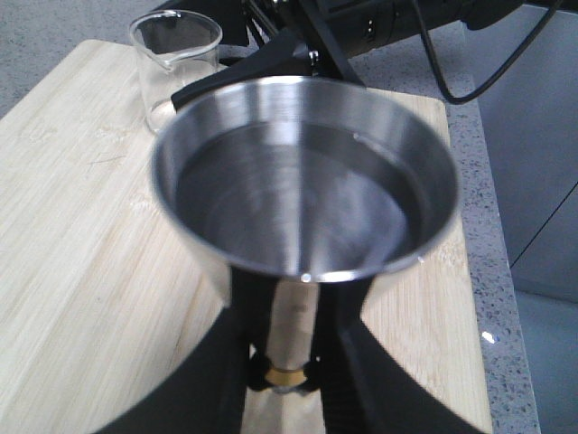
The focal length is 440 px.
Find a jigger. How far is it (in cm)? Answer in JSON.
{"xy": [305, 189], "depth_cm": 12.0}
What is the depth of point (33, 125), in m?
0.268
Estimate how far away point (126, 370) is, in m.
0.176
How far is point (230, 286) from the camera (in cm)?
7.7
